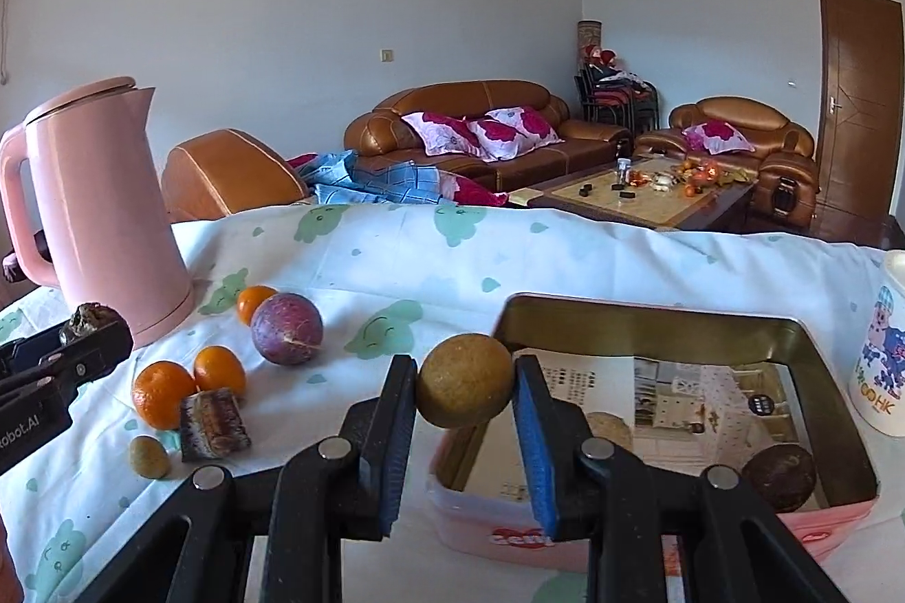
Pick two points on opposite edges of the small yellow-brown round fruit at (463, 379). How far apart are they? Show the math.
Real size ≈ 2.5 cm
Edge pixels: (456, 335), (471, 425)
Apparent size = √((471 − 456)² + (425 − 335)²) = 91 px
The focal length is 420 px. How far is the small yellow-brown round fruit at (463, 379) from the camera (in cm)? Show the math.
Depth = focal length × real size ÷ apparent size = 420 × 2.5 ÷ 91 = 11.5 cm
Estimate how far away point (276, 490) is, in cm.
6.2
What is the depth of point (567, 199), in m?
1.593
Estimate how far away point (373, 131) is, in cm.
247.9
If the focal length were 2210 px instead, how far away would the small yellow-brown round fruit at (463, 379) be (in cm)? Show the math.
Depth = focal length × real size ÷ apparent size = 2210 × 2.5 ÷ 91 = 60.7 cm
